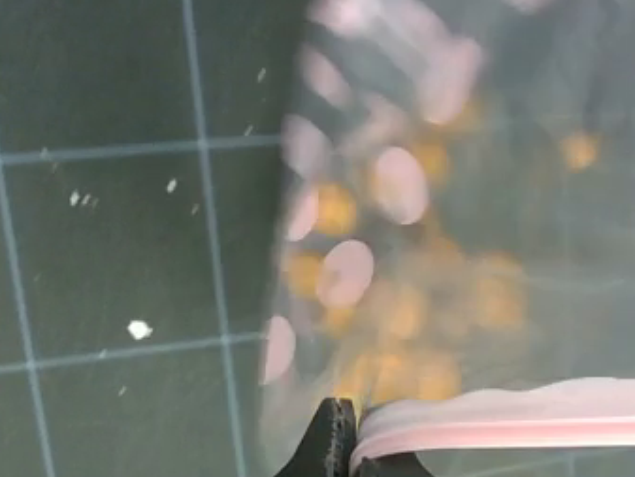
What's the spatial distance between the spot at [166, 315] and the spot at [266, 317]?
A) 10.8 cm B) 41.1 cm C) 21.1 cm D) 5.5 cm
D
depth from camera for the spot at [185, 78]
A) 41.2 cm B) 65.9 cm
A
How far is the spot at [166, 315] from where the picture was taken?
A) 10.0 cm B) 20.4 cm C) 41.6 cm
C
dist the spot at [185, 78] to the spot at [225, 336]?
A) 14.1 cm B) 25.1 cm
A
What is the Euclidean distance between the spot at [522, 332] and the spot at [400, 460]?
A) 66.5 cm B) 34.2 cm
B
